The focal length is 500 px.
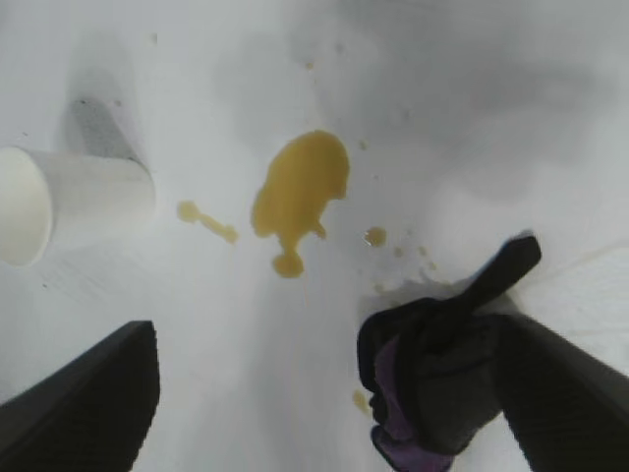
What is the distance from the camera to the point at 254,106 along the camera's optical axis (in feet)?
0.95

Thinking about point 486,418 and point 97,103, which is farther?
point 97,103

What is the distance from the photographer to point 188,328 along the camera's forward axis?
0.33m

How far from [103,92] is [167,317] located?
161mm

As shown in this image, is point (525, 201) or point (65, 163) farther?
point (65, 163)

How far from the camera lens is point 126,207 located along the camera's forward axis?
1.049ft

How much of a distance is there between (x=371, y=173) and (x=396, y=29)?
7.1 centimetres

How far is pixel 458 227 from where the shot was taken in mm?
241

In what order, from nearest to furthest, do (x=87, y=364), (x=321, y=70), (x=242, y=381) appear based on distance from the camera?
(x=87, y=364)
(x=321, y=70)
(x=242, y=381)

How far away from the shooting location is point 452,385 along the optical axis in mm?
208

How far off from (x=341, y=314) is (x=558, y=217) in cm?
12.0

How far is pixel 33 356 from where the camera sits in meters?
0.42

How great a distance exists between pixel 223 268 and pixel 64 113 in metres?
0.18

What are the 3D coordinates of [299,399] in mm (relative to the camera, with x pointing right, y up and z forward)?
(-11, -103, 297)

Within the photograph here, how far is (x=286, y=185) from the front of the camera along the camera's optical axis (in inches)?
11.21

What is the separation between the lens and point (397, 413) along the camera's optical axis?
0.21m

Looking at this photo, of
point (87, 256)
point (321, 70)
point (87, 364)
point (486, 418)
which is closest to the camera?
point (87, 364)

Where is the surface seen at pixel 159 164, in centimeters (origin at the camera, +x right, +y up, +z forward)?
(-10.4, 3.9, 33.2)

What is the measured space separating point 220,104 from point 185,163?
46 millimetres

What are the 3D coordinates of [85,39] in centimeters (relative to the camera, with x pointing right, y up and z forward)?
(-16.1, 12.9, 35.4)

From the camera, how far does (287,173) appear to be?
11.17 inches

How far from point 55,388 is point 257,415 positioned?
24.7 centimetres

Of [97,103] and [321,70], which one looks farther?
[97,103]
